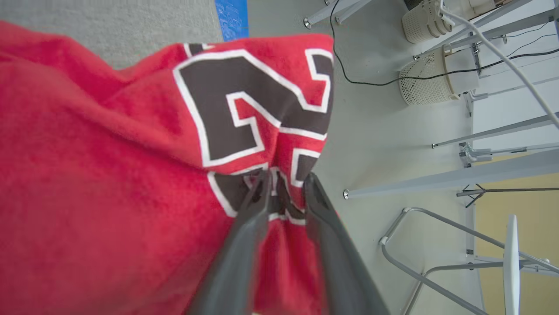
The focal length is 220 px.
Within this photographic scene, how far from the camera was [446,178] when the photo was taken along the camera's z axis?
0.534 meters

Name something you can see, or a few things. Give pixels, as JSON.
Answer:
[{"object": "red jersey garment", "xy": [108, 174]}]

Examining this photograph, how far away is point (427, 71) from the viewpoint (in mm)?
1183

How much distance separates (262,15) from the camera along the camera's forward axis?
748 mm
